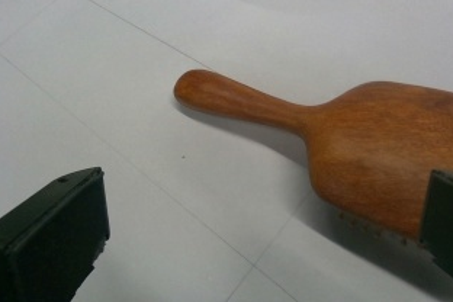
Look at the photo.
### Would the narrow handle at (206, 92) go between two walls 5 centimetres apart? Yes or no?
yes

### How much distance separates the camera from the narrow handle at (206, 92)? In centimetres, please. Number only.
20.7

